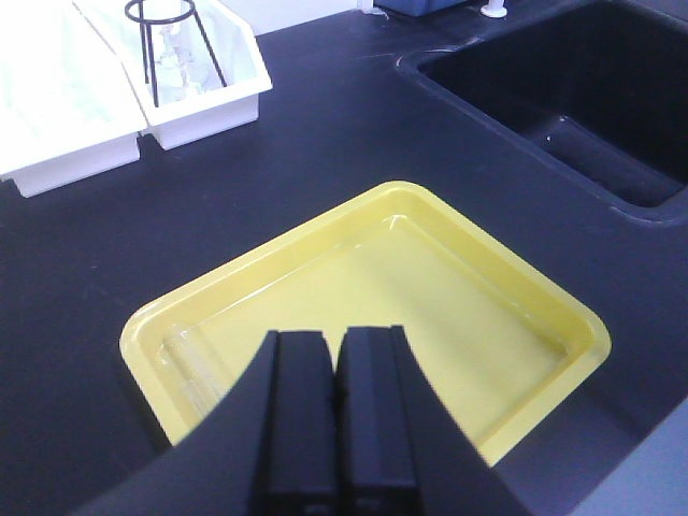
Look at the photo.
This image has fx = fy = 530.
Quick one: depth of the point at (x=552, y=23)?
93.8 cm
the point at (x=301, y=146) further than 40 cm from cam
yes
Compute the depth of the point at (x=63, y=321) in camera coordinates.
46.5 cm
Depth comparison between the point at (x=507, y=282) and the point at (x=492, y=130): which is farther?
the point at (x=492, y=130)
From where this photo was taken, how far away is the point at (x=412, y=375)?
10.0 cm
